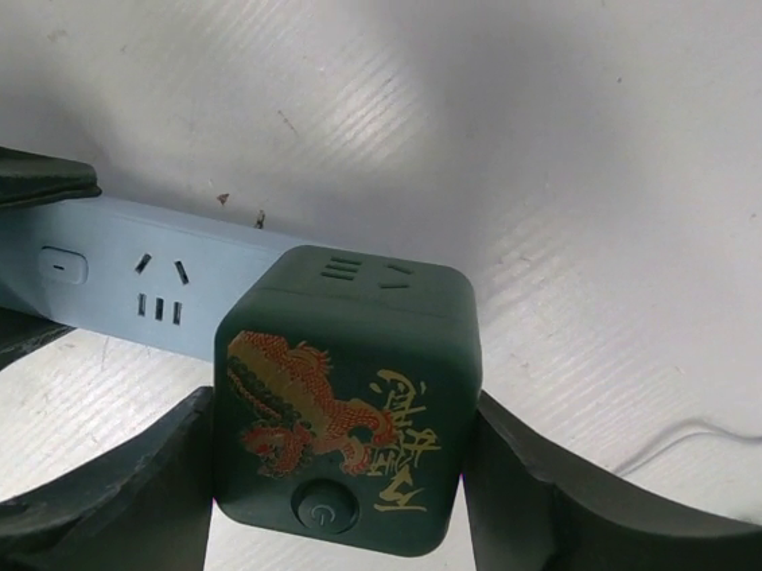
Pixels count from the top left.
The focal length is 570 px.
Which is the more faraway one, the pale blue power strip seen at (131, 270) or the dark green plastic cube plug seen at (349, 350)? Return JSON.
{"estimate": "pale blue power strip"}
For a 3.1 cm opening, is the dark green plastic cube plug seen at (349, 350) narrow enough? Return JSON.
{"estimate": false}
